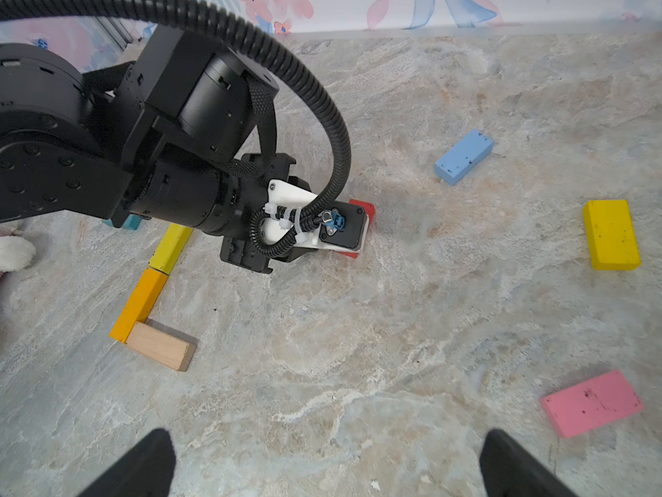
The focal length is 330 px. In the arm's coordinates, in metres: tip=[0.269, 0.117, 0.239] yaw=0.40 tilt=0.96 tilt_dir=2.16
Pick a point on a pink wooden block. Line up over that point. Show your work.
Pink wooden block: at (600, 401)
Where the gripper would land: (397, 442)
Offset right in the picture ≈ 0.159 m
Offset up in the picture ≈ 0.027 m
Picture right, in the arm's axes = (cos(yaw), sin(yaw)) = (cos(0.40), sin(0.40)) = (0.921, 0.389)
Picture up, in the arm's axes = (-sin(yaw), cos(yaw)) = (-0.389, 0.921)
Move = offset right * picture right + offset up * picture up = 0.159 * (0.921, 0.389) + 0.027 * (-0.389, 0.921) = (0.136, 0.087) m
New position = tip + move = (0.269, 0.117) + (0.136, 0.087) = (0.405, 0.204) m
Distance to move = sqrt(0.136^2 + 0.087^2) = 0.161 m
Already lined up (within 0.02 m)? 0.161 >= 0.02, so no
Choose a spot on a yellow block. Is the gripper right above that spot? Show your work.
Yellow block: at (609, 228)
Where the gripper would land: (397, 442)
Offset right in the picture ≈ 0.208 m
Offset up in the picture ≈ 0.164 m
Picture right, in the arm's axes = (cos(yaw), sin(yaw)) = (cos(0.40), sin(0.40)) = (0.921, 0.389)
Picture up, in the arm's axes = (-sin(yaw), cos(yaw)) = (-0.389, 0.921)
Move = offset right * picture right + offset up * picture up = 0.208 * (0.921, 0.389) + 0.164 * (-0.389, 0.921) = (0.128, 0.232) m
New position = tip + move = (0.269, 0.117) + (0.128, 0.232) = (0.397, 0.349) m
Distance to move = sqrt(0.128^2 + 0.232^2) = 0.265 m
Lined up (within 0.02 m)? 0.265 >= 0.02, so no
